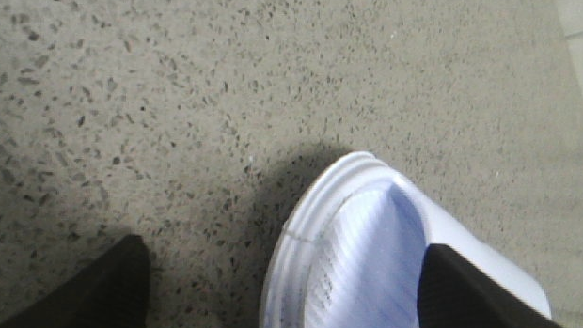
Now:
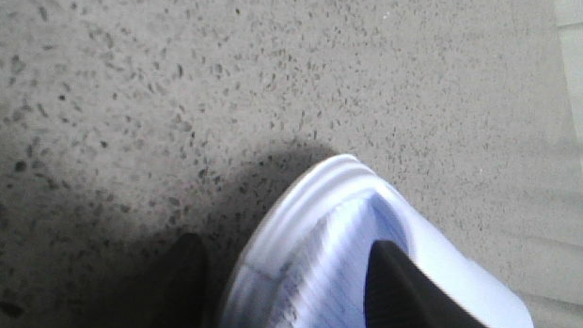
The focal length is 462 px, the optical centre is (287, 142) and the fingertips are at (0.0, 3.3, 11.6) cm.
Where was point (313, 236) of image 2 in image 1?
[341, 217]
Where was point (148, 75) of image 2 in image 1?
[202, 91]
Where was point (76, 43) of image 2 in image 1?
[151, 67]
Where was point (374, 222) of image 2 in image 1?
[395, 213]
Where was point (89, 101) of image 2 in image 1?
[161, 111]
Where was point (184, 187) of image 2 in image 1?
[233, 180]
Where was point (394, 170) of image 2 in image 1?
[411, 171]
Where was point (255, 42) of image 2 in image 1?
[282, 62]
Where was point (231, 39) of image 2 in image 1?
[264, 59]
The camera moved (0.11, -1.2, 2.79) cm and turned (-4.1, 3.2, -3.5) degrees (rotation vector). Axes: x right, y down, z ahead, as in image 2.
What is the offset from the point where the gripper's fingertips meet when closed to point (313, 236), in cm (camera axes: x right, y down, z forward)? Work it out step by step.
Same point in image 1: (341, 217)
Lens distortion: small
Without the rotation = (341, 217) rotated by (4.1, -3.2, 3.5) degrees = (311, 185)
Parallax in y = 185 - 236 = -51 px
Pixels from centre = 185 - 142 = 43 px
Depth = (focal length × move down - pixels from centre × move ahead) / parallax = (462 × (-1.2) - 43 × 2.79) / (-51) = (-554.4 - 119.97) / (-51) = -674.37 / (-51) = 13.2 cm
Right of the camera = (x - centre x) × depth / focal length = (313 - 287) × 13.2 / 462 = 0.7 cm
Down from the camera = (y - centre y) × depth / focal length = (236 - 142) × 13.2 / 462 = 2.7 cm
Offset = (right, down, depth) - fingertips = (0.7, 2.7, 13.2) - (0.0, 3.3, 11.6) = (0.7, -0.6, 1.6) cm
Would closing now pinch that exact spot? no
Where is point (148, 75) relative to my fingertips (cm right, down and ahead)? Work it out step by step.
Same point in image 1: (202, 91)
Lens distortion: small
Without the rotation = (202, 91) rotated by (4.1, -3.2, 3.5) degrees = (178, 50)
Parallax in x = 178 - 148 = 30 px
Pixels from centre = 178 - 287 = -109 px
Depth = (focal length × move right - pixels from centre × move ahead) / parallax = (462 × 0.11 - (-109) × 2.79) / 30 = (50.82 - (-304.11)) / 30 = 354.93 / 30 = 11.8 cm
Right of the camera = (x - centre x) × depth / focal length = (148 - 287) × 11.8 / 462 = -3.6 cm
Down from the camera = (y - centre y) × depth / focal length = (75 - 142) × 11.8 / 462 = -1.7 cm
Offset = (right, down, depth) - fingertips = (-3.6, -1.7, 11.8) - (0.0, 3.3, 11.6) = (-3.6, -5.0, 0.2) cm
Would closing now pinch that exact spot? no
